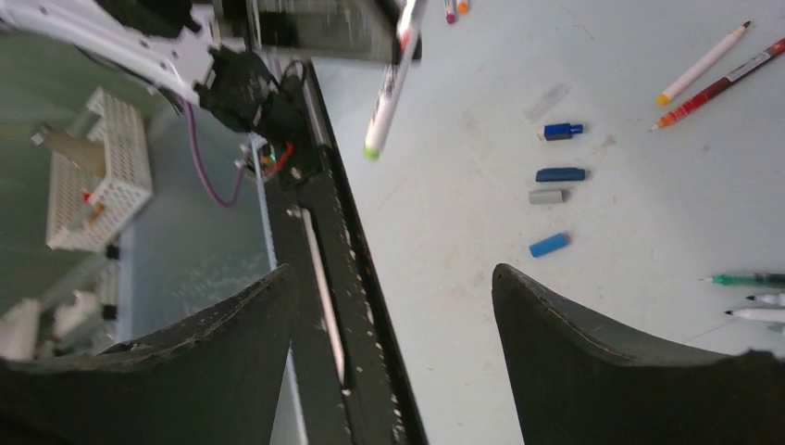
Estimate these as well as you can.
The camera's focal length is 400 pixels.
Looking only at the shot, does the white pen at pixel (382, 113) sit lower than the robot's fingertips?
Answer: no
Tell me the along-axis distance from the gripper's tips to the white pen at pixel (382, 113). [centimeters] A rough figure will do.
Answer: 8 cm
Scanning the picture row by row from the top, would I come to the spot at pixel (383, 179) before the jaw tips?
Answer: yes
